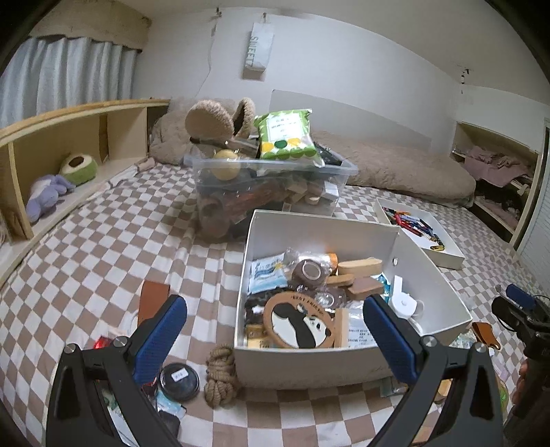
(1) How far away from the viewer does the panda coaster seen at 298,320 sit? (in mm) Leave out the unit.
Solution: 243
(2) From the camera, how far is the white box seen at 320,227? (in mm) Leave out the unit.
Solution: 387
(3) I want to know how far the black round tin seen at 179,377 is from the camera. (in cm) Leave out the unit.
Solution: 19.0
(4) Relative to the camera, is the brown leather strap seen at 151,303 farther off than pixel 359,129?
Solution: No
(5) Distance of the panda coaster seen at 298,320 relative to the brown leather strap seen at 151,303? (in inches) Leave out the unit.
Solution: 8.5
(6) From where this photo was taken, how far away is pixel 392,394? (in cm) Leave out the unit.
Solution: 19.7
